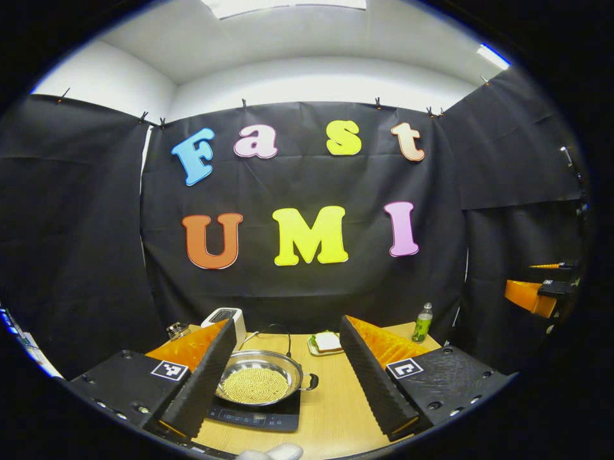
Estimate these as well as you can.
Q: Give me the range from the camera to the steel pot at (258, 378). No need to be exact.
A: 402 millimeters
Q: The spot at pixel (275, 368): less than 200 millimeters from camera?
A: No
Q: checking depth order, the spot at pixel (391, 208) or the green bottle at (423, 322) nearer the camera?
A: The green bottle at (423, 322)
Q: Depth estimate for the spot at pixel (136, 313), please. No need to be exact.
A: 659 millimeters
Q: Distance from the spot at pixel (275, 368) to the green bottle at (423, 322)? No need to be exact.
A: 529 millimeters
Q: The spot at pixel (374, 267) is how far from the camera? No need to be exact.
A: 891 millimeters
